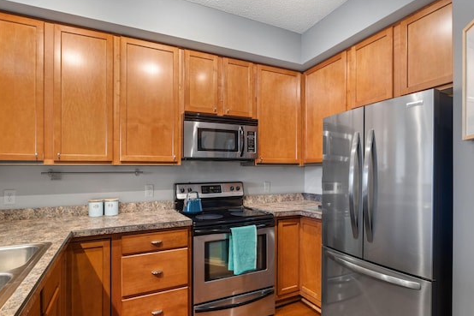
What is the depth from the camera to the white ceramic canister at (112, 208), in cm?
221.1
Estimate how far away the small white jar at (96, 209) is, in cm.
217.2
